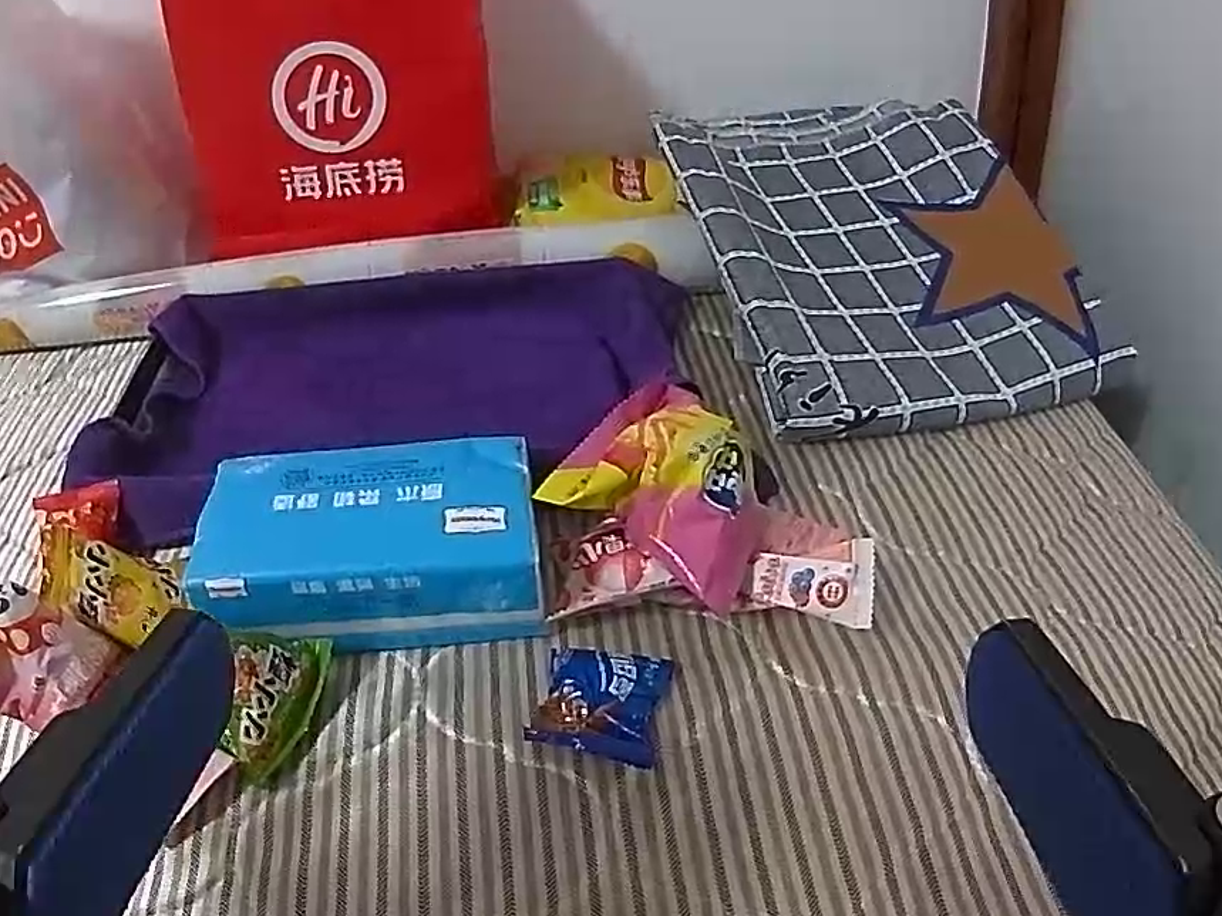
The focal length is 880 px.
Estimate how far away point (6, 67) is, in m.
0.489
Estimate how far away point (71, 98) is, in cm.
54.1
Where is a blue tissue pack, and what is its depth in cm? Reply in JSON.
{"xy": [369, 544], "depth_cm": 35.6}
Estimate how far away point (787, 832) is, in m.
0.299
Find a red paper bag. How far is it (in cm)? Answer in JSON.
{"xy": [340, 88], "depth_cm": 57.8}
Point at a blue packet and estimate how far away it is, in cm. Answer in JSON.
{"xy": [603, 703], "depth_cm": 33.3}
